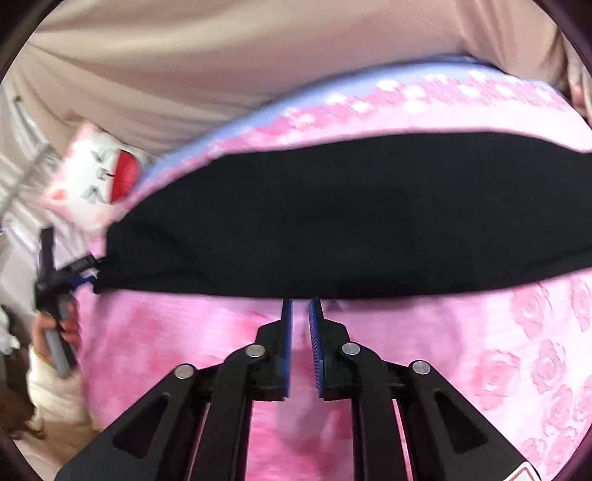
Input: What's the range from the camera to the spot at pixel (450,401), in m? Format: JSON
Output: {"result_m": 0.046}
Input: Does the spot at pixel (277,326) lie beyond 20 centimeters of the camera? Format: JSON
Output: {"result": false}
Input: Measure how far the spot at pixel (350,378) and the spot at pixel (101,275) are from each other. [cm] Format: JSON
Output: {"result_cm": 44.4}
